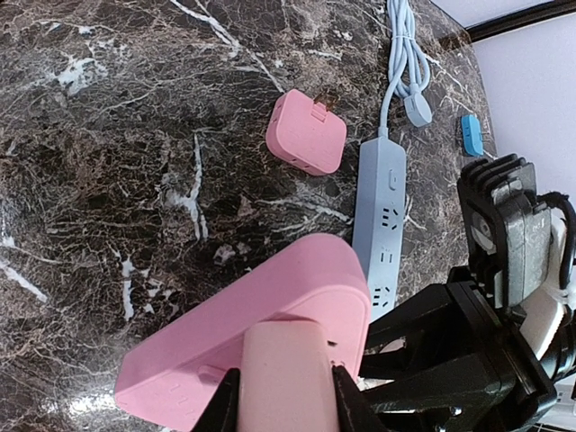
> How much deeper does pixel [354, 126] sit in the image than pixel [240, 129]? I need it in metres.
0.065 m
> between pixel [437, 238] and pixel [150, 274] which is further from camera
pixel [437, 238]
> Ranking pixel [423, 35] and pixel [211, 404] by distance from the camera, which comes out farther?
pixel [423, 35]
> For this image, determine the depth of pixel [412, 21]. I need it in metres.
0.343 m
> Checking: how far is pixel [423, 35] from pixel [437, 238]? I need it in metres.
0.309 m
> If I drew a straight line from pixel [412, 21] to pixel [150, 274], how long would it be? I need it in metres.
0.438 m
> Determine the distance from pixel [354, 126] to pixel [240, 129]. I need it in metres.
0.121 m
